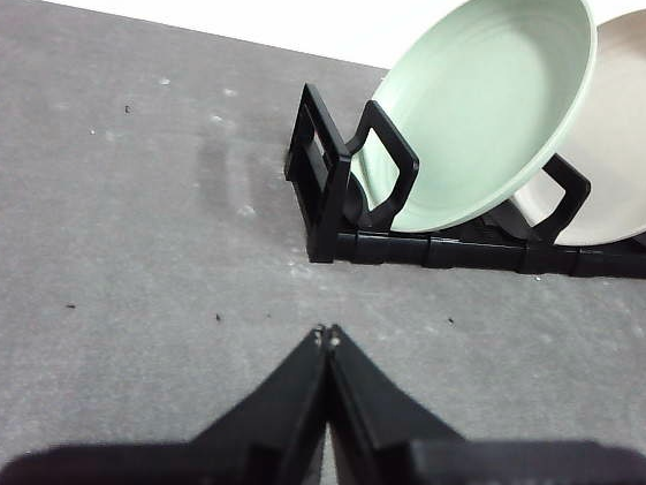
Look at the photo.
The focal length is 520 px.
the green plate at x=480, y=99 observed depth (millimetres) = 384
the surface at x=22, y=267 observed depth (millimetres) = 281
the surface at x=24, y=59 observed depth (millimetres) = 487
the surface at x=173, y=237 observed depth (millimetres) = 331
